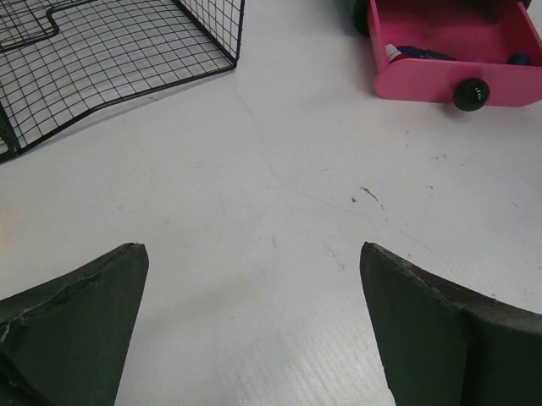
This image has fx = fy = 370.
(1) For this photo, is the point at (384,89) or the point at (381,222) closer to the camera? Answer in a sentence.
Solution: The point at (381,222) is closer to the camera.
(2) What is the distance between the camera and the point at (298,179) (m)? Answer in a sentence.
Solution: It's about 0.310 metres away.
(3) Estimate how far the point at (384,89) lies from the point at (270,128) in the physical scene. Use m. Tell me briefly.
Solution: About 0.122 metres, straight-line.
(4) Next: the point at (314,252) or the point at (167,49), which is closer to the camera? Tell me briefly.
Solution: Should be the point at (314,252).
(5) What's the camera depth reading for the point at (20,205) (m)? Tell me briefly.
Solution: 0.272 metres or so.
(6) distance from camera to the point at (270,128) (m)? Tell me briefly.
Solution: Maybe 0.337 metres.
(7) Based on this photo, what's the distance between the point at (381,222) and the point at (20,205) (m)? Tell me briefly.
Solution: Roughly 0.281 metres.
